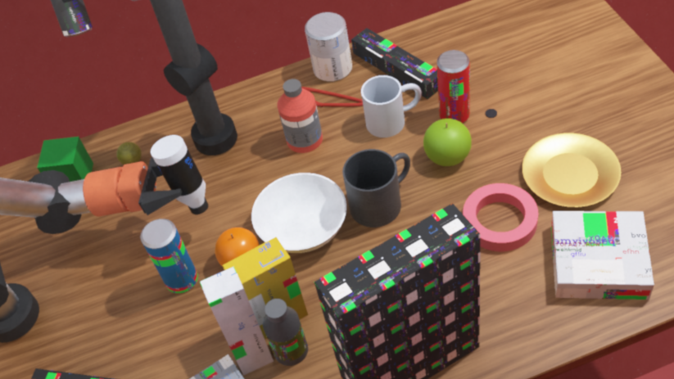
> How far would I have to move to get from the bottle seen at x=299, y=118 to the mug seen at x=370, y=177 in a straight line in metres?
0.15 m.
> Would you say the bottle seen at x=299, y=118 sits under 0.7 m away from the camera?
No.
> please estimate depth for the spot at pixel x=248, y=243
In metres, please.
1.29 m.
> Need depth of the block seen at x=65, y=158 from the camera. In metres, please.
1.43 m.
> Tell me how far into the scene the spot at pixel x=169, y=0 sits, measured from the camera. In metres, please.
1.24 m.
